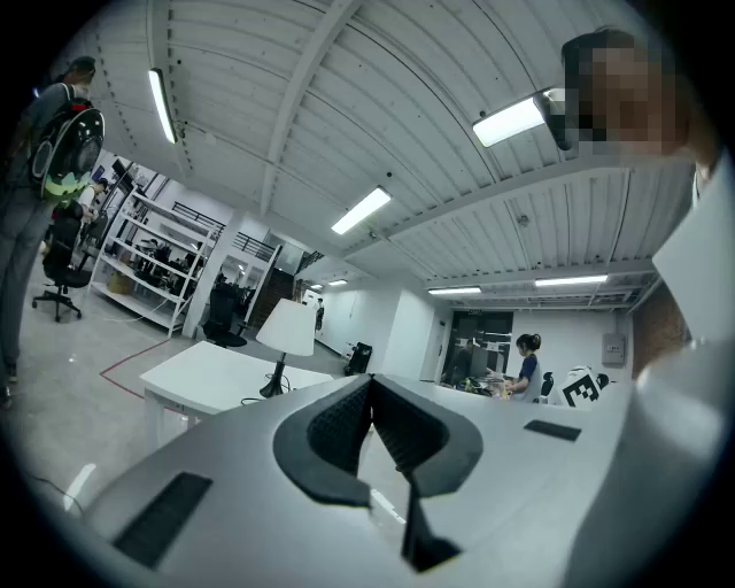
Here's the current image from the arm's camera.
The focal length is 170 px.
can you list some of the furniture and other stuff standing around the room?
white table, lamp, office chairs, metal shelves
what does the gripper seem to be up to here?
probably approaching the table lamp
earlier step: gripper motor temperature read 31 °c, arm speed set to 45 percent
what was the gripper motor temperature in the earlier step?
the gripper motor temperature was 31 °c.
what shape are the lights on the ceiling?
they're long, thin rectangles.
Which has the larger distance to the camera, the point at (x=485, y=300) or the lamp at (x=286, y=334)? Reply in plain English.
That would be the point at (x=485, y=300).
